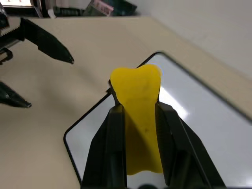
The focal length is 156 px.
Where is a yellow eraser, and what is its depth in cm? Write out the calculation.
Location: (137, 92)
Edges: (135, 68), (141, 170)
Apparent span = √((141 − 135)² + (170 − 68)²) = 102 px
Physical span ≈ 6.6 cm
Depth = focal length × physical span ÷ apparent span = 156 × 6.6 ÷ 102 = 10.1 cm
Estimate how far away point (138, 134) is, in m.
0.097
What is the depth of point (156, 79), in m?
0.106
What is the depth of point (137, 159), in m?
0.095
